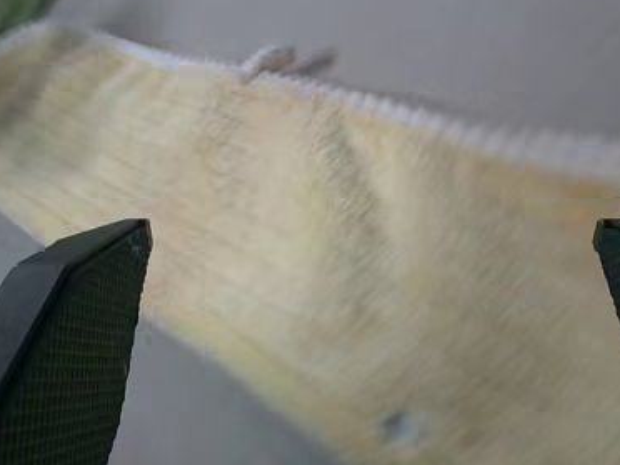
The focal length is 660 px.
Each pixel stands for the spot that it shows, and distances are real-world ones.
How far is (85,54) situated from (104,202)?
119 mm

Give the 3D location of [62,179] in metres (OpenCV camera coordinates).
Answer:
(-0.122, -0.026, 0.320)

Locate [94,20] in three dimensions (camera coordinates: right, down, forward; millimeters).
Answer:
(-133, -130, 391)

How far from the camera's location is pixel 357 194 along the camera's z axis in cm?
23.0

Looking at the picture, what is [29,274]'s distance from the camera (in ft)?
0.252

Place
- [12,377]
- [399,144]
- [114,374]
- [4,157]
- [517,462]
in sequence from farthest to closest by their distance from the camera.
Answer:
[4,157] → [399,144] → [517,462] → [114,374] → [12,377]

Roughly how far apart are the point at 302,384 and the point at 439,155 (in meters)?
0.087

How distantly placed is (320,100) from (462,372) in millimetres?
124

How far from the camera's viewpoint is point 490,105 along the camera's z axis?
22.1cm

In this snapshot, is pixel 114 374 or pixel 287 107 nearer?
pixel 114 374

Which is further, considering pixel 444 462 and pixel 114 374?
pixel 444 462

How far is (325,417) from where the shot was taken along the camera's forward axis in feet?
0.655

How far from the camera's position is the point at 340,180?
0.773 feet

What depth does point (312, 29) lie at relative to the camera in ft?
0.936

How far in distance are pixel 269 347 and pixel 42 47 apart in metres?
0.281

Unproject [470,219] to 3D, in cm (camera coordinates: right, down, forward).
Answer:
(5.0, -0.4, 20.5)

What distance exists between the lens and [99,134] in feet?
1.052

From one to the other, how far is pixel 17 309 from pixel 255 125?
20.5 cm

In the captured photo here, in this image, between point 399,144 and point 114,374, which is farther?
point 399,144

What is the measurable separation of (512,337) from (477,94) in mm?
88

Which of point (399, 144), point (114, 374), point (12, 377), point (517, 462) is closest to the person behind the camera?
point (12, 377)

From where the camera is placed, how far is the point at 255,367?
0.220 metres

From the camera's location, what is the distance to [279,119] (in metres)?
0.265
